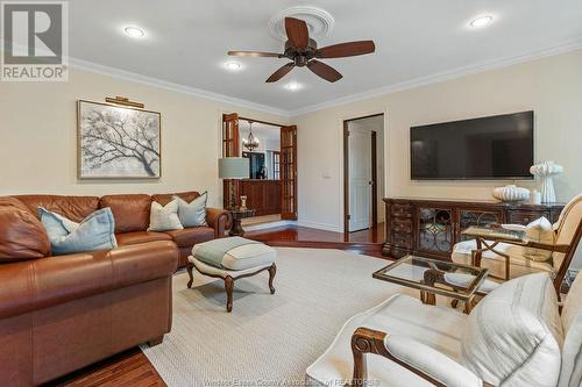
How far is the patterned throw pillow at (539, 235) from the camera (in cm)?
222.7
